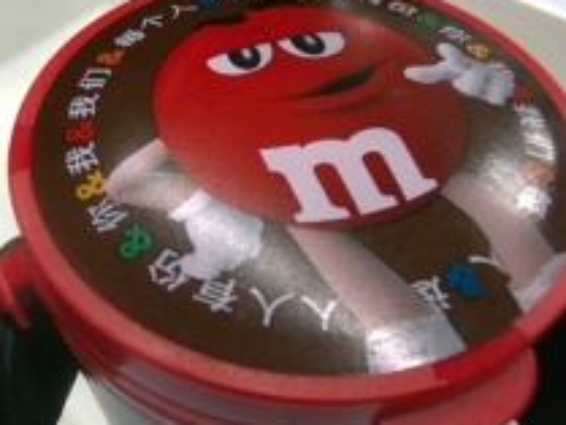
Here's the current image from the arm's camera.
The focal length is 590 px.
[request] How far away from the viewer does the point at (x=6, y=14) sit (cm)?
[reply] That's 29.4 cm.
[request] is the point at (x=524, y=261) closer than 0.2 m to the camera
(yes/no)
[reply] Yes
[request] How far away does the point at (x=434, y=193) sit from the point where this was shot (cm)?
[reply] Approximately 7.1 cm.
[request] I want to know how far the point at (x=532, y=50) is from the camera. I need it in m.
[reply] Its depth is about 0.206 m.
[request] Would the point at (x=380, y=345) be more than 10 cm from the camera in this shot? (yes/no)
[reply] No
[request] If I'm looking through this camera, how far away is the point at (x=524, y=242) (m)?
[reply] It's about 0.068 m away.
